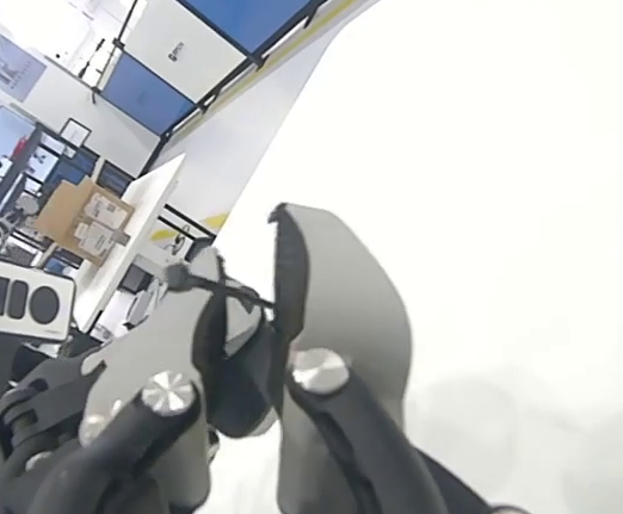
**Question:** Is pixel (260,103) nearer than 200 cm to the camera or not? Return a boolean.
**Answer:** False

**Question:** Is pixel (622,336) nearer than 10 cm to the camera or not? Return a boolean.
**Answer:** False

**Question:** Is pixel (75,248) nearer than 100 cm to the camera or not? Return a boolean.
**Answer:** False

**Question:** Is pixel (180,51) nearer than 170 cm to the camera or not? Return a boolean.
**Answer:** False

**Question:** Is pixel (263,494) nearer than 20 cm to the camera or not? Return a boolean.
**Answer:** False

**Question:** Is pixel (92,253) nearer than 200 cm to the camera or not? Return a boolean.
**Answer:** True

**Question:** How far is pixel (269,14) from me, looking through this camera? Report lengths in centimetres. Roughly is fine. Tell me briefly.
**Answer:** About 355 cm.

**Question:** What is the true 3D distance from pixel (180,51) to pixel (260,103)? Report lengths in centimetres. Roughly is fine. Answer in a sentence.
**Answer:** My estimate is 125 cm.

